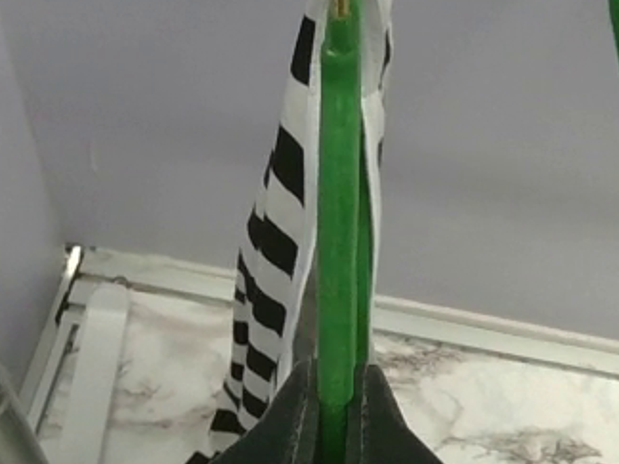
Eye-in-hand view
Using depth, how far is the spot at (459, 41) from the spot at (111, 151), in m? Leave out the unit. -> 0.264
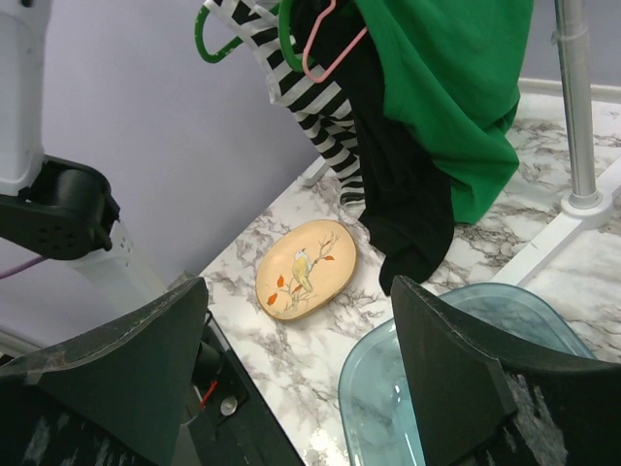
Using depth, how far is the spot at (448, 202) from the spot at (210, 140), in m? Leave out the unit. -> 0.487
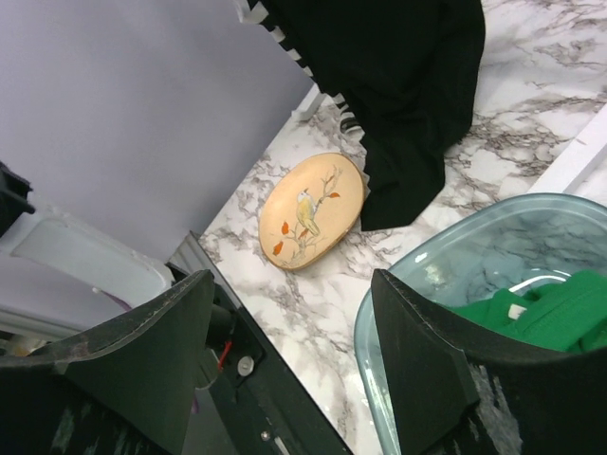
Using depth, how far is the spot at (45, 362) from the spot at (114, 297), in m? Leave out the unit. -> 0.500
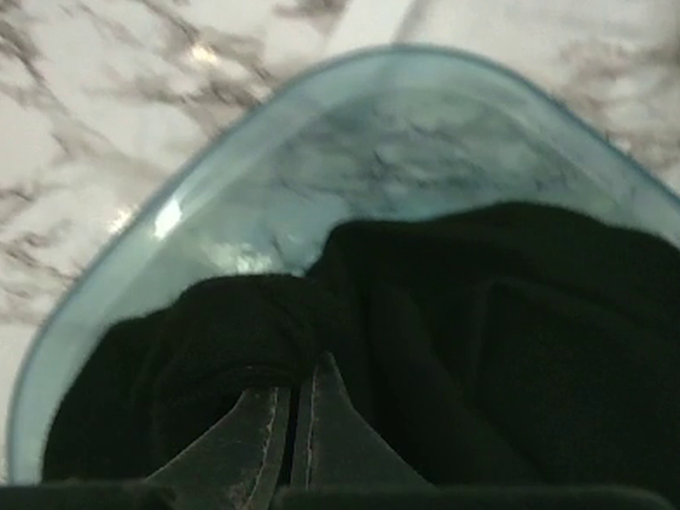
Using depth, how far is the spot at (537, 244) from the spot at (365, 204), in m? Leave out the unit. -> 0.123
